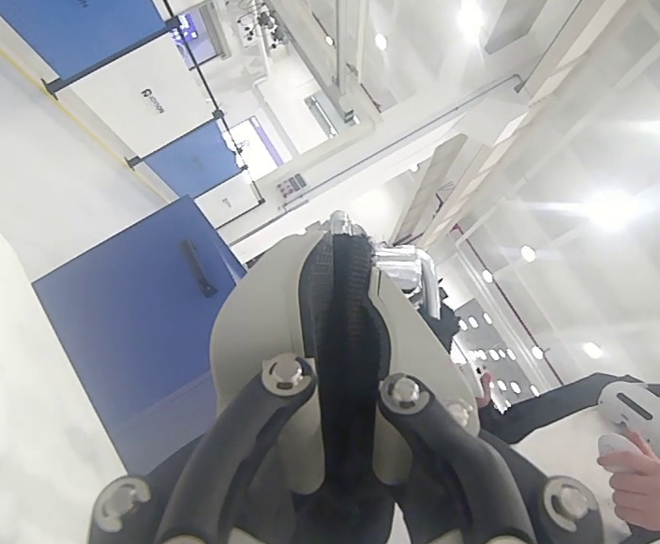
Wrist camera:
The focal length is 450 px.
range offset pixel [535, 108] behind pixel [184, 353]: 4.79 metres
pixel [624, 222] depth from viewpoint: 5.25 metres
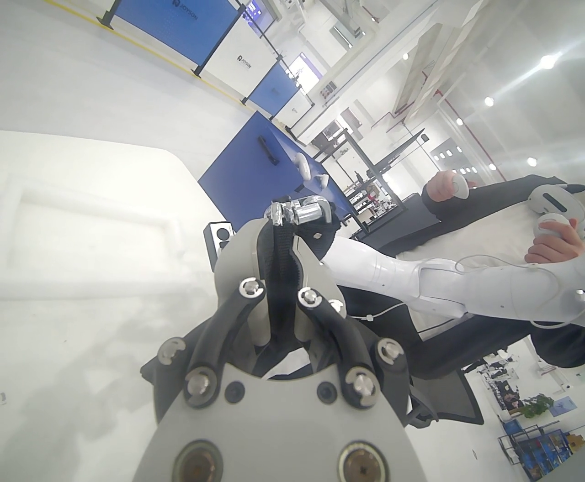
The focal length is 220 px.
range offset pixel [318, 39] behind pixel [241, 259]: 5.02 metres
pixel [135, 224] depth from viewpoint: 0.39 metres
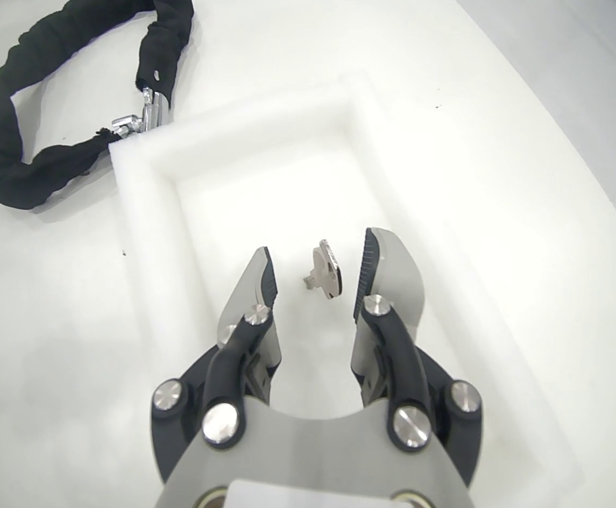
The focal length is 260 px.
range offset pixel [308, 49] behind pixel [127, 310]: 0.06 metres
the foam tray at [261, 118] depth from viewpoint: 0.17 metres
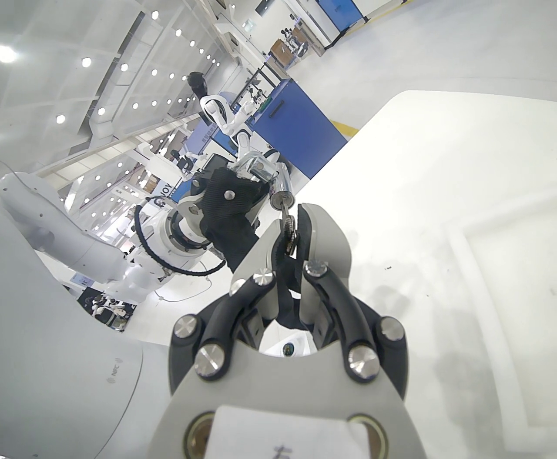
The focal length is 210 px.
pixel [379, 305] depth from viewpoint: 0.32 metres
